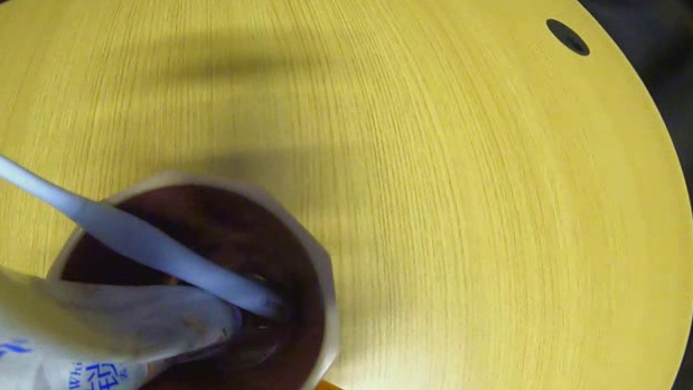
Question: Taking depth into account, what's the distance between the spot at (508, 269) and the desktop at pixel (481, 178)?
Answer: I'd say 6 centimeters.

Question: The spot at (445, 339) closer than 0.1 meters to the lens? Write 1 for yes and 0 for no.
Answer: 0

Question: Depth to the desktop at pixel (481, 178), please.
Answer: The camera is 22 centimeters from the desktop at pixel (481, 178).

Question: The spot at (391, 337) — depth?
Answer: It's roughly 18 centimeters from the lens.

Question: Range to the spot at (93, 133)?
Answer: That's 18 centimeters.

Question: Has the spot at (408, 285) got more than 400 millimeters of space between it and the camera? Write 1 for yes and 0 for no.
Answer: 0

